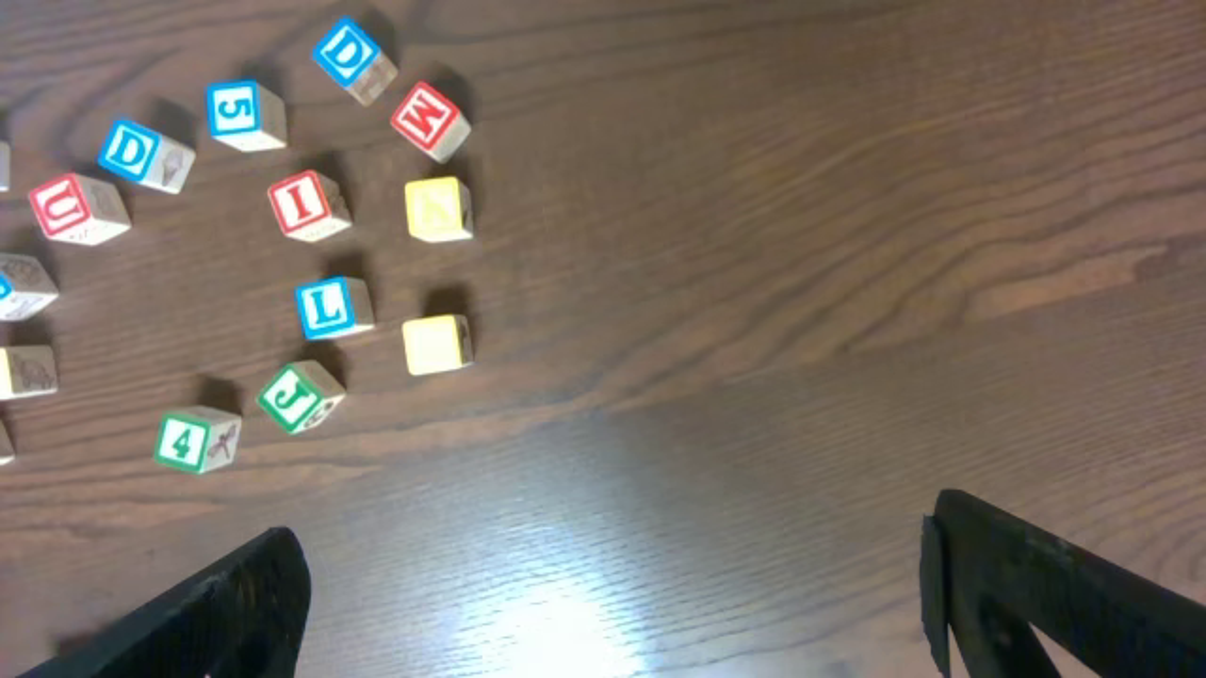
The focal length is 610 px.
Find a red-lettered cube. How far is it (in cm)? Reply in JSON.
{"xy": [81, 215], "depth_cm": 35.4}
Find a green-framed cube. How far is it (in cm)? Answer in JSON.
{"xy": [298, 398], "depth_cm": 35.1}
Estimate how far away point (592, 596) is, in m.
0.376
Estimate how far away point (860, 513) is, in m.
0.369
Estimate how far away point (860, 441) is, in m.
0.369
